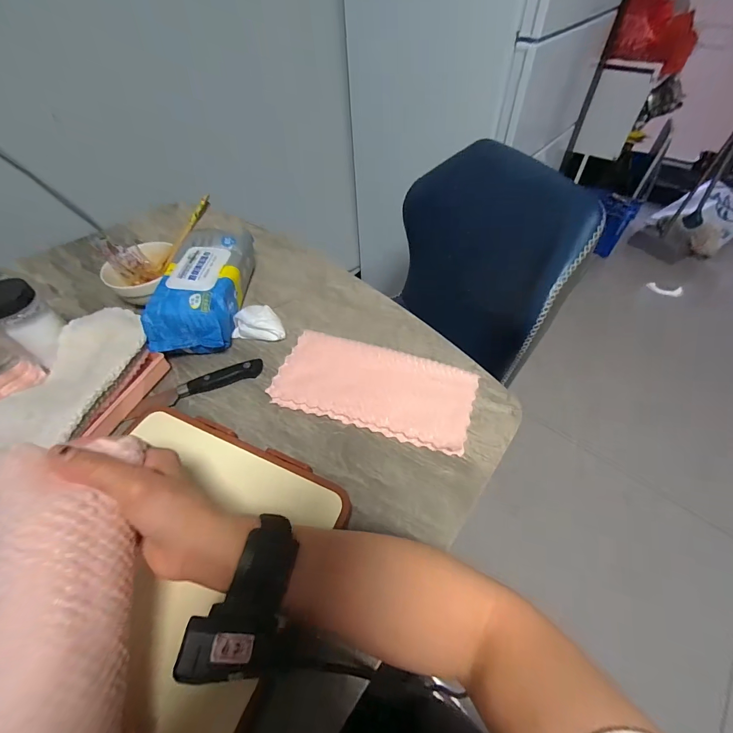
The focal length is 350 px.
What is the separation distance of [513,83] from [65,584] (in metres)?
1.085

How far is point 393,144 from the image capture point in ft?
3.438

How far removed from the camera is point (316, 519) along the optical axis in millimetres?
316

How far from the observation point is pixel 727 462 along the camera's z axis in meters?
1.063

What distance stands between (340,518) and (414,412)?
141 millimetres

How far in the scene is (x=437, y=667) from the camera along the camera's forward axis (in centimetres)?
23.7

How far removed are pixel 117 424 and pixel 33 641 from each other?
254mm

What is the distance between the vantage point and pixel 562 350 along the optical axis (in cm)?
204.6

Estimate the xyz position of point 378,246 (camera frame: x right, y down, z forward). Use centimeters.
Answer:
(4.5, -43.7, 126.7)

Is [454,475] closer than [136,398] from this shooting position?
Yes

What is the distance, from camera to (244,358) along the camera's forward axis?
0.472 metres

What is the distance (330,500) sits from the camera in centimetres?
32.7

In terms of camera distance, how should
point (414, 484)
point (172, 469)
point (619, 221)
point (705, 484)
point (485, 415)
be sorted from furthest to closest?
point (619, 221), point (705, 484), point (485, 415), point (414, 484), point (172, 469)

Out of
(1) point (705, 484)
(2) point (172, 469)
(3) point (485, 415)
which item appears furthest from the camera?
(1) point (705, 484)

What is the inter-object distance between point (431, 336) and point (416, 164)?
80.9cm

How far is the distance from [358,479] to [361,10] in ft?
3.842

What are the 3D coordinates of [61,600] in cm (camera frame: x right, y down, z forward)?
(-16.5, 12.6, 18.8)

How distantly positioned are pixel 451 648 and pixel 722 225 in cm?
224.3

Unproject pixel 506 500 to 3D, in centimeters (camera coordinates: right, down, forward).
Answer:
(43.9, 42.0, 109.3)

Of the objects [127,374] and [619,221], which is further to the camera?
[619,221]

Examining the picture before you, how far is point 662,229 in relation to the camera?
1.715 meters

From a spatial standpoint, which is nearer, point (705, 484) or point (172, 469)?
point (172, 469)

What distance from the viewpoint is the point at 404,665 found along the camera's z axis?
9.51 inches
